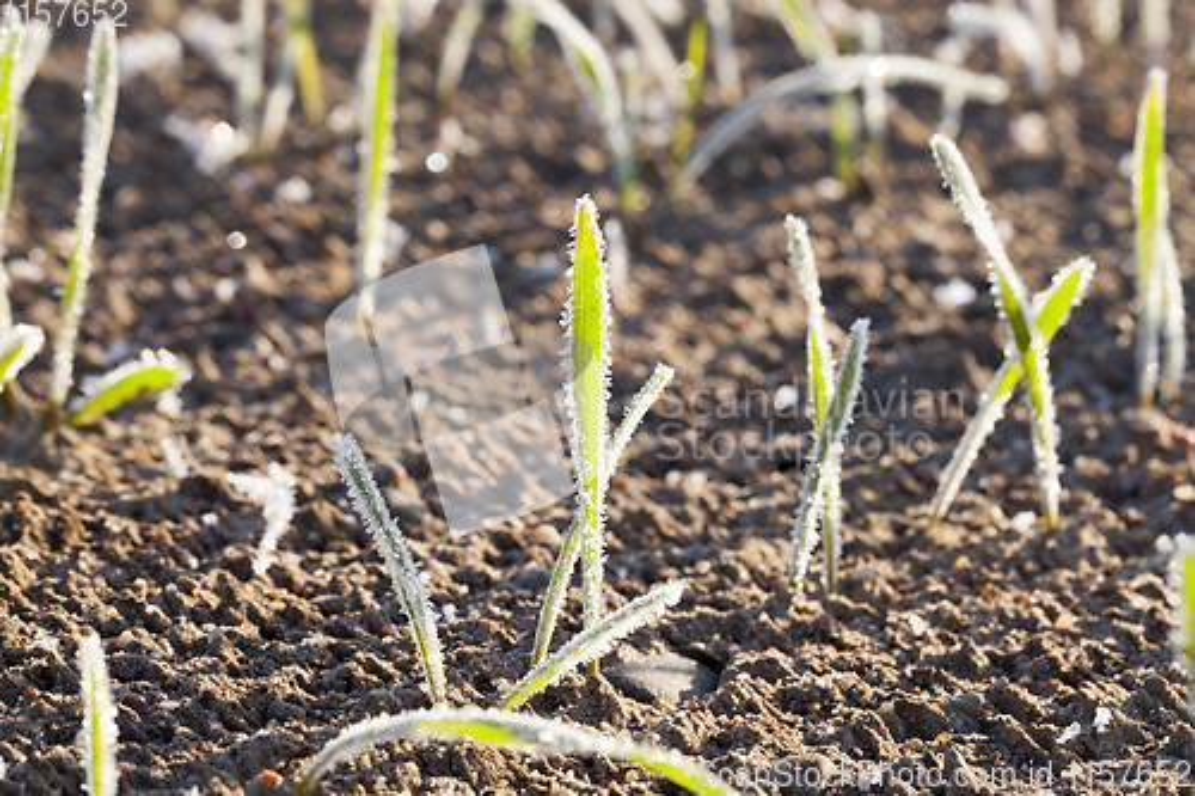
the frost-covered leaf located at column 512, row 737 camera depth = 27.7 cm
more distant: the small stone in soil located at column 663, row 677 or the surface at column 436, row 319 = The surface at column 436, row 319
camera range to the green sprout located at column 589, row 421 = 31.8 cm
camera-nearest of the surface at column 691, row 285 and the surface at column 746, row 522 = The surface at column 746, row 522
depth at the surface at column 713, row 354 = 47.0 cm
range the small stone in soil located at column 663, row 677 to the frost-covered leaf located at column 512, row 737 = 7.2 cm
